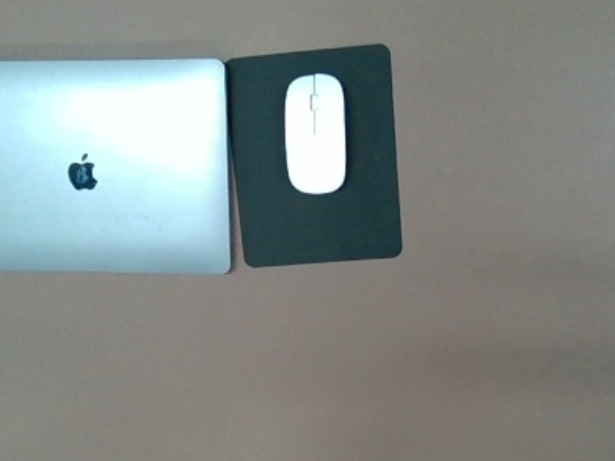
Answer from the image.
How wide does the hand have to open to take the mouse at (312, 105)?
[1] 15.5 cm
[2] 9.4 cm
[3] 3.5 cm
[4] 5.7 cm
4
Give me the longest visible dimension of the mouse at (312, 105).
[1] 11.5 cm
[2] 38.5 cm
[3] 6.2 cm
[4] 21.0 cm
1
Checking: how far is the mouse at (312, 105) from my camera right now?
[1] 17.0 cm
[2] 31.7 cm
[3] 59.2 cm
3
